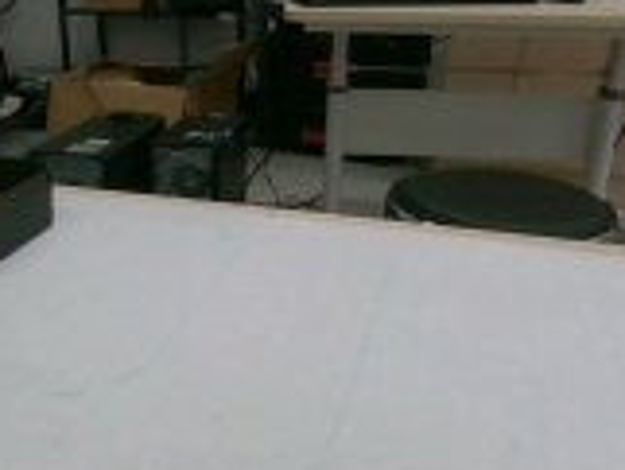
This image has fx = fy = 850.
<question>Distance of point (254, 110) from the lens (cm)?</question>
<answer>Looks like 296.4 cm.</answer>
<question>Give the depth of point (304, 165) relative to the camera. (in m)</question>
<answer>About 2.890 m.</answer>
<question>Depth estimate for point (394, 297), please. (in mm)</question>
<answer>That's 358 mm.</answer>
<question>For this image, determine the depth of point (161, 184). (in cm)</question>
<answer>Around 181.8 cm.</answer>
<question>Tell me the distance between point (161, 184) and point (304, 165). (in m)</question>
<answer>approx 1.118 m</answer>
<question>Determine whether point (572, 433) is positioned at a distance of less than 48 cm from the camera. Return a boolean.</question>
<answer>True</answer>
